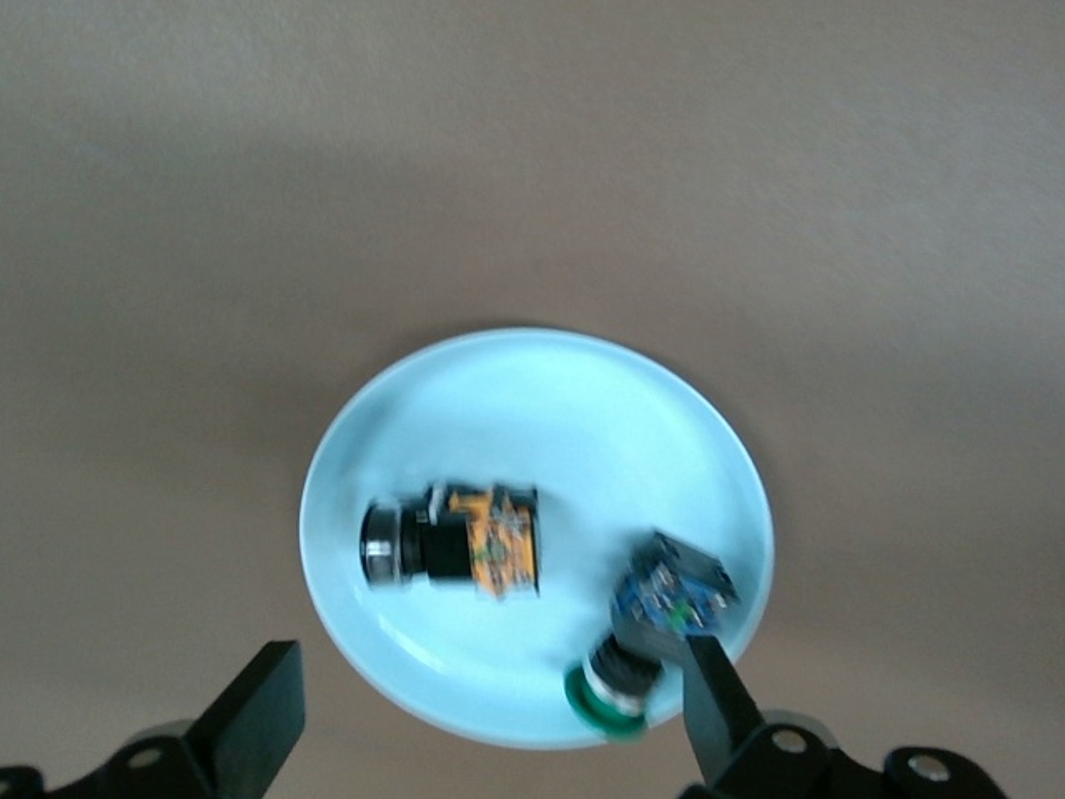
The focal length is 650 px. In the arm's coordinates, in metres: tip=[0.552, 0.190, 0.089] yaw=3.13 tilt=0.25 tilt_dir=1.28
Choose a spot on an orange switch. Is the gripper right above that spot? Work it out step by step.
Orange switch: at (465, 540)
Where the gripper would land: (526, 498)
Error right in the picture: about -0.021 m
Error up in the picture: about -0.010 m
Picture right, in the arm's axes = (cos(yaw), sin(yaw)) = (cos(3.13), sin(3.13)) = (-1.000, 0.012)
Picture up, in the arm's axes = (-sin(yaw), cos(yaw)) = (-0.012, -1.000)
Move = error right * picture right + error up * picture up = -0.021 * (-1.000, 0.012) + (-0.010) * (-0.012, -1.000) = (0.021, 0.010) m
Target = tip + move = (0.552, 0.190) + (0.021, 0.010) = (0.573, 0.200) m
Length of the move = sqrt(0.021^2 + 0.010^2) = 0.023 m
Lined up (within 0.02 m)? 0.023 >= 0.02, so no
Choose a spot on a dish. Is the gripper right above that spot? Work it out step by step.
Dish: at (533, 415)
Where the gripper would land: (526, 498)
Error right in the picture: about 0.003 m
Error up in the picture: about 0.029 m
Picture right, in the arm's axes = (cos(yaw), sin(yaw)) = (cos(3.13), sin(3.13)) = (-1.000, 0.012)
Picture up, in the arm's axes = (-sin(yaw), cos(yaw)) = (-0.012, -1.000)
Move = error right * picture right + error up * picture up = 0.003 * (-1.000, 0.012) + 0.029 * (-0.012, -1.000) = (-0.003, -0.029) m
Target = tip + move = (0.552, 0.190) + (-0.003, -0.029) = (0.549, 0.161) m
Length of the move = sqrt((-0.003)^2 + (-0.029)^2) = 0.029 m
Lined up (within 0.02 m)? 0.029 >= 0.02, so no
